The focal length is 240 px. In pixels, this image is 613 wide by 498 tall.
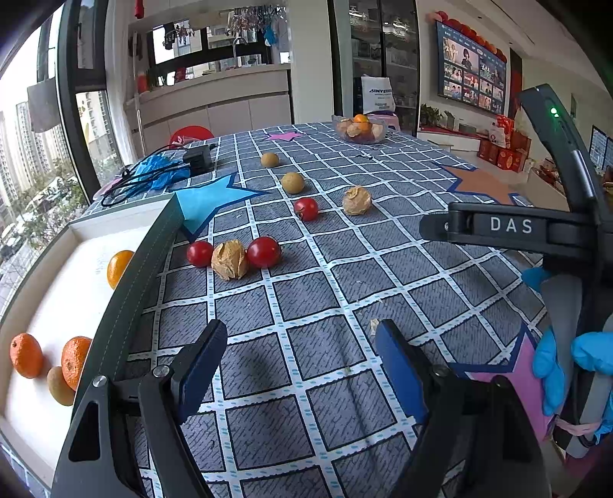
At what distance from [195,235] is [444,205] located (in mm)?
274

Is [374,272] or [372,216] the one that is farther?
[372,216]

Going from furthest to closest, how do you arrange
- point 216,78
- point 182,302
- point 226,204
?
point 216,78, point 226,204, point 182,302

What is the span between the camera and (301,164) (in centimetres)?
33.9

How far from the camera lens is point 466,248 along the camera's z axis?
17.8cm

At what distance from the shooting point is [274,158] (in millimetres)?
332

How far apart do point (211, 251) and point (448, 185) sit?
0.315 meters

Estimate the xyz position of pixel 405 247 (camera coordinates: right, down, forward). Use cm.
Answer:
(8.6, -1.1, 18.1)

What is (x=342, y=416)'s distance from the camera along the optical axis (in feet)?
0.305

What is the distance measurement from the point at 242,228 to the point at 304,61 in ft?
5.081

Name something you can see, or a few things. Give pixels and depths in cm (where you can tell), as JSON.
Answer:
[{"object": "papery husked fruit", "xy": [229, 259], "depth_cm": 15.4}, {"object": "glass bowl", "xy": [358, 138]}]

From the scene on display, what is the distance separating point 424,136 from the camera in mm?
1993

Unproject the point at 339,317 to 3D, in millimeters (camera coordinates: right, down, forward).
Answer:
(23, 34, 138)

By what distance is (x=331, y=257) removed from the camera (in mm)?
174

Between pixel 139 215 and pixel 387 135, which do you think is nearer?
pixel 139 215

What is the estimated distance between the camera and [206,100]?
1.180m

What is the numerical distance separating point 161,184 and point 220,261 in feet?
0.867

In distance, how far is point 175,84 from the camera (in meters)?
1.024
